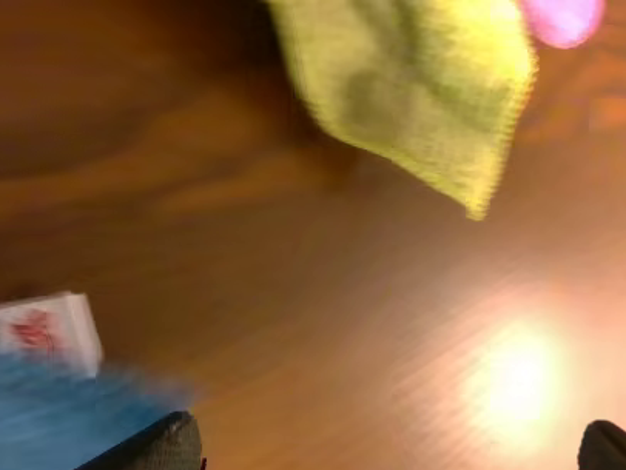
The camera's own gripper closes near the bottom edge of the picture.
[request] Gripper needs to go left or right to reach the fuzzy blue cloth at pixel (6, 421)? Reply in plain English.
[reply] In this image, the fuzzy blue cloth at pixel (6, 421) sits on the gripper's left.
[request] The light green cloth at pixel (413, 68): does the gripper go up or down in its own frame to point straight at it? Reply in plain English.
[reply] In the gripper frame, the vertical direction toward the light green cloth at pixel (413, 68) is up.
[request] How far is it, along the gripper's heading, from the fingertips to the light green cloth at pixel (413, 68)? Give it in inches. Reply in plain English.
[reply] The gripper's remaining advance to be level with the light green cloth at pixel (413, 68) is 3.6 in.
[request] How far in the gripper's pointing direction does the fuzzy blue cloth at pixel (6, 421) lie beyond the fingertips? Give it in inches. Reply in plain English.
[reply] Only counting the approach direction, the fuzzy blue cloth at pixel (6, 421) is forward of the fingertip plane by 0.5 in.
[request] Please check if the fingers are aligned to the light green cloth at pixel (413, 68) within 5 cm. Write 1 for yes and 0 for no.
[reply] 0
